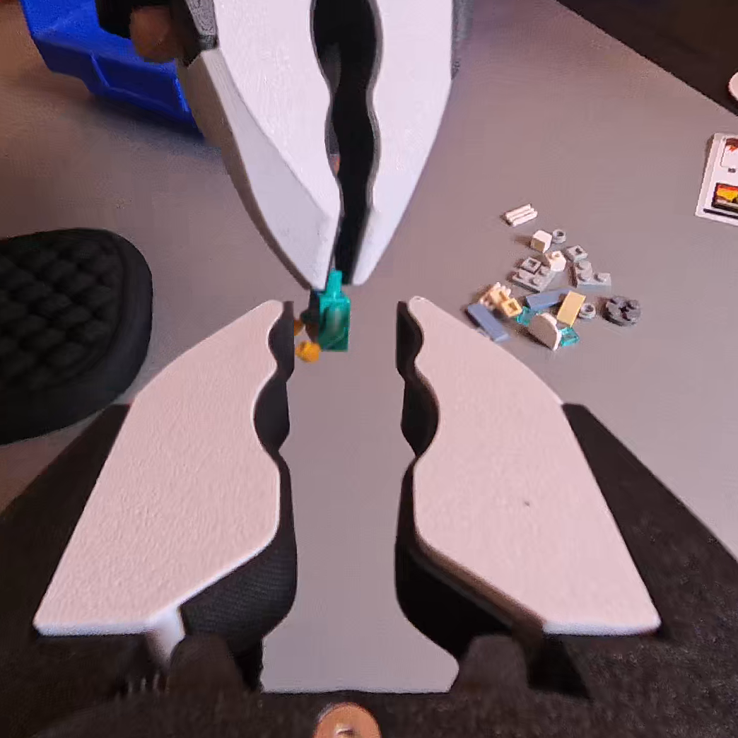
depth of the surface at [458, 148] ... 0.359 m.
nearest pick (the surface at [246, 331], the surface at [342, 408]) ... The surface at [246, 331].
viewer distance to the surface at [174, 464] ... 0.082 m.
depth at the surface at [107, 181] ... 0.359 m.
the surface at [714, 58] range from camera ... 0.402 m.
dist the surface at [714, 58] to the surface at [458, 148] ... 0.207 m.
depth reading for the surface at [45, 632] ... 0.062 m.
